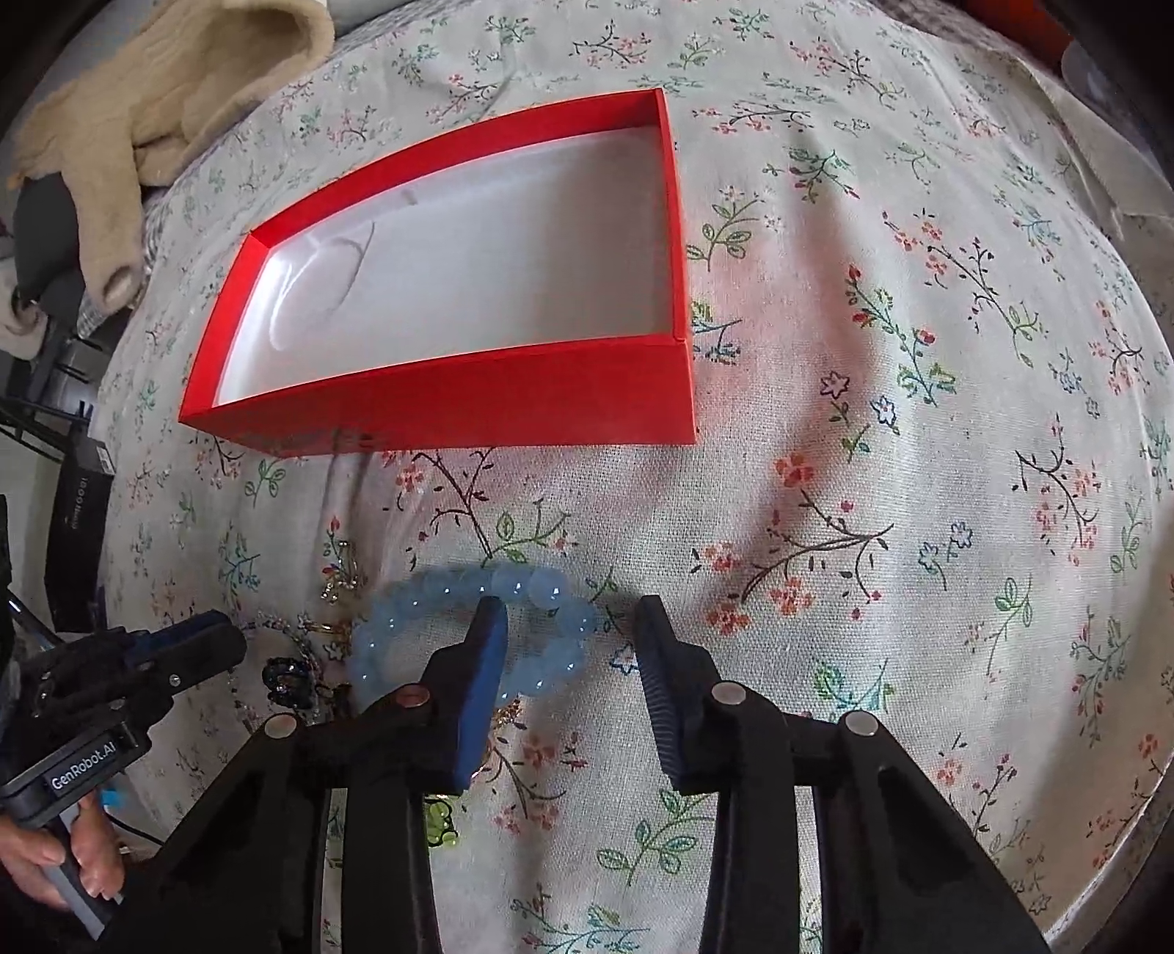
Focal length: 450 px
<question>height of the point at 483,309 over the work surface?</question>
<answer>Its height is 37 mm.</answer>
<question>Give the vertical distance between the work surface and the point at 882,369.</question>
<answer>Its height is 0 mm.</answer>
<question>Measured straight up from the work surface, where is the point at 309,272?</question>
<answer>Its height is 34 mm.</answer>
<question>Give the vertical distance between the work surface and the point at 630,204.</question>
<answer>Its height is 43 mm.</answer>
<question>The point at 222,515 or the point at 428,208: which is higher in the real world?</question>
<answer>The point at 428,208 is higher.</answer>
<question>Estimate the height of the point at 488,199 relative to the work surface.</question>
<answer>Its height is 39 mm.</answer>
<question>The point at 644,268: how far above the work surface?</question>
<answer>It's 43 mm up.</answer>
